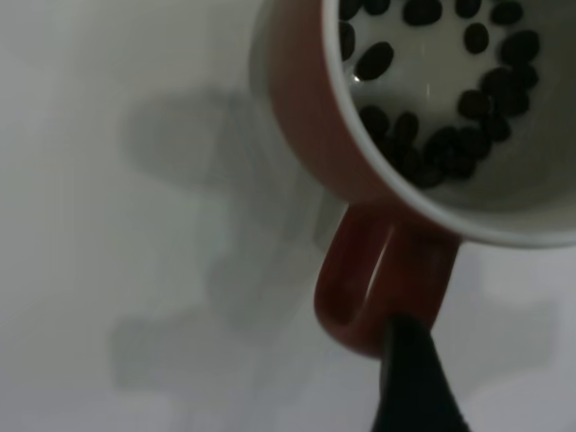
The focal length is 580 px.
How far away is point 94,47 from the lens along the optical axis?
186 millimetres

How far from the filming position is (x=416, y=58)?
195 mm

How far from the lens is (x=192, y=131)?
19.0 centimetres

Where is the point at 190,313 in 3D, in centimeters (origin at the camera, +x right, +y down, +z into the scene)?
(-3.3, 3.3, 19.7)

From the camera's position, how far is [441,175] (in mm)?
196

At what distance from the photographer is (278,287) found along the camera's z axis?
19.8 cm

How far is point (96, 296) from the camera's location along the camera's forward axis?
19.4cm

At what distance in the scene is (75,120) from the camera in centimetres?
18.8

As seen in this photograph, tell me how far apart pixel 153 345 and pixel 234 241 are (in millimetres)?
45

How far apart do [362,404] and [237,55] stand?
4.98 inches

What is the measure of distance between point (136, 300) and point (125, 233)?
2.3 cm

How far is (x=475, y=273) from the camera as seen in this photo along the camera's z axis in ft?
0.660

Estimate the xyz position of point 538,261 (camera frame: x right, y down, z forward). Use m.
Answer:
(0.087, 0.016, 0.202)

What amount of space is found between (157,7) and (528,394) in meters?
0.183

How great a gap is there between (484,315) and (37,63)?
17.0 centimetres

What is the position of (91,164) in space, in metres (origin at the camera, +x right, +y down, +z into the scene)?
(-0.063, -0.017, 0.190)

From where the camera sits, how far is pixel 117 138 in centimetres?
18.9

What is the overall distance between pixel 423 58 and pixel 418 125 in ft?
0.073
